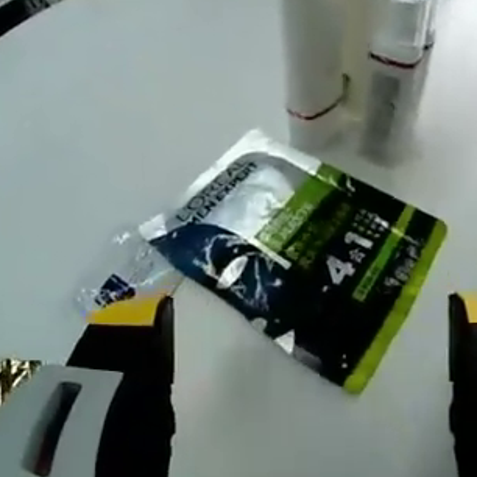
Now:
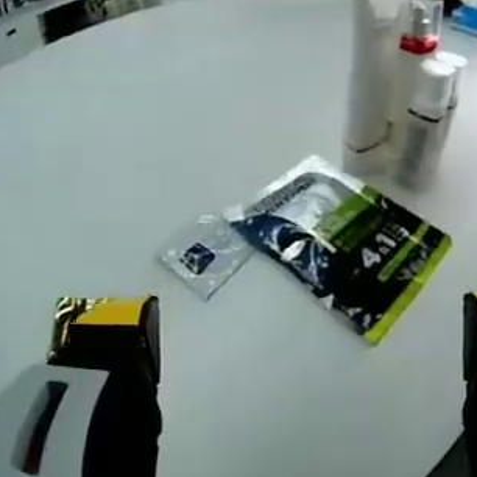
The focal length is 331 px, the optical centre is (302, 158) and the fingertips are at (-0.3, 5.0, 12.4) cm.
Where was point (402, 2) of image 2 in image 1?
out of view
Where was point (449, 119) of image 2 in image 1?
[427, 63]
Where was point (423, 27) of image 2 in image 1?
out of view
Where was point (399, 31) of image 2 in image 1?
out of view
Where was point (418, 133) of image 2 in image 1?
[387, 85]
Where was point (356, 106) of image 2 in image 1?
[298, 57]
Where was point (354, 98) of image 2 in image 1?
[295, 47]
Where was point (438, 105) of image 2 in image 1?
[412, 43]
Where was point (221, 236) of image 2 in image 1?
[140, 260]
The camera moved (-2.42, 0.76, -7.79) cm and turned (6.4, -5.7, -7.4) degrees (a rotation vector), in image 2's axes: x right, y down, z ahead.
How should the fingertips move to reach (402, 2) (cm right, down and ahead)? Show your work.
In image 1: out of view, so can't triangulate
Estimated depth ≈ 23.6 cm
Right of the camera ≈ 8.1 cm
Down from the camera ≈ -12.5 cm
Offset = (right, down, depth) - fingertips = (8.1, -12.5, 23.6) - (-0.3, 5.0, 12.4) = (8.4, -17.5, 11.2) cm
If I closed now, would that point be between the fingertips? no
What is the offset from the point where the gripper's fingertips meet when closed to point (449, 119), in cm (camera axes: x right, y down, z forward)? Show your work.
In image 1: (427, 63)
Lens distortion: too large to triangulate
Estimated depth ≈ 27.8 cm
Right of the camera ≈ 13.4 cm
Down from the camera ≈ -3.5 cm
Offset = (right, down, depth) - fingertips = (13.4, -3.5, 27.8) - (-0.3, 5.0, 12.4) = (13.7, -8.5, 15.4) cm
If I closed now, would that point be between the fingertips? no
